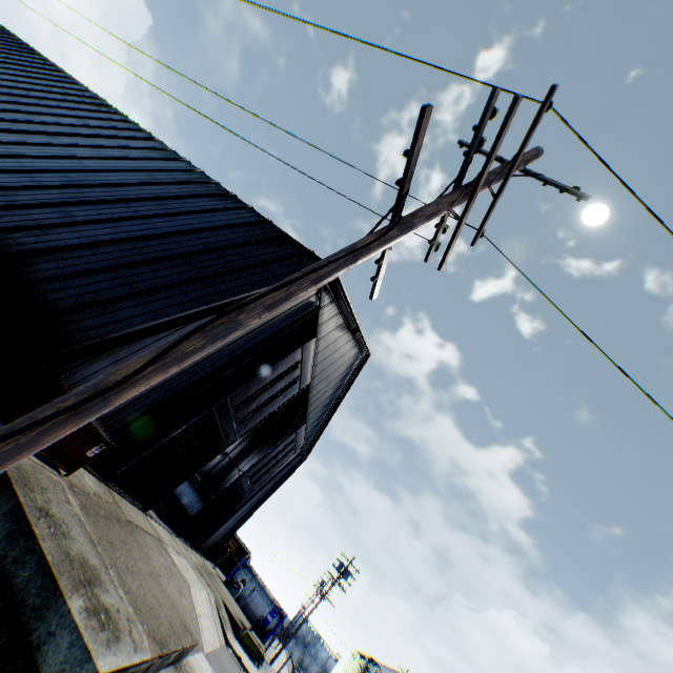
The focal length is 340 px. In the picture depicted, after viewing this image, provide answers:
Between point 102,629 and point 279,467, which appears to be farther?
point 279,467

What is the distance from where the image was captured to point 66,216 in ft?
38.4

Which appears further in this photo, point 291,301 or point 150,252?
point 150,252

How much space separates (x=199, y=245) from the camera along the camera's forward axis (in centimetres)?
1270

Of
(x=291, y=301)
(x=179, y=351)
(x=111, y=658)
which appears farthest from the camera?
(x=111, y=658)

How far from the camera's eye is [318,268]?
296 centimetres

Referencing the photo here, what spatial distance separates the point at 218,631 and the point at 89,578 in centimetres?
1475

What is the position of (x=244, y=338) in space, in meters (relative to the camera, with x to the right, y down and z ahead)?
(-3.62, 0.06, 13.24)

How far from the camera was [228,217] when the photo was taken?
1507cm

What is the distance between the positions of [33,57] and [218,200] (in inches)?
961

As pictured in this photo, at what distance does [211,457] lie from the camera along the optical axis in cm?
1731

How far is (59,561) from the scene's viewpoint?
5328mm

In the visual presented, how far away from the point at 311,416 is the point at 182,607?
15.4 metres

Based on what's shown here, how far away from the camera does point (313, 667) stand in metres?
66.4

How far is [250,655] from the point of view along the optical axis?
20828 mm

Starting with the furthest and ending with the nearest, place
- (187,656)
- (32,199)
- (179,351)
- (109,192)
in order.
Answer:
(109,192) > (32,199) > (187,656) > (179,351)

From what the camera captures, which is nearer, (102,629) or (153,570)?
(102,629)

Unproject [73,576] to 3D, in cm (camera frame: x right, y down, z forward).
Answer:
(-423, 385, 540)

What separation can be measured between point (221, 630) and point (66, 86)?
113ft

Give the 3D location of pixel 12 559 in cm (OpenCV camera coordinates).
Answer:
(-484, 333, 502)

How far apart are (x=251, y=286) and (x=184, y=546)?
1809 cm

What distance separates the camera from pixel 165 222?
13.2m

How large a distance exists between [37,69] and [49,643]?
111 ft
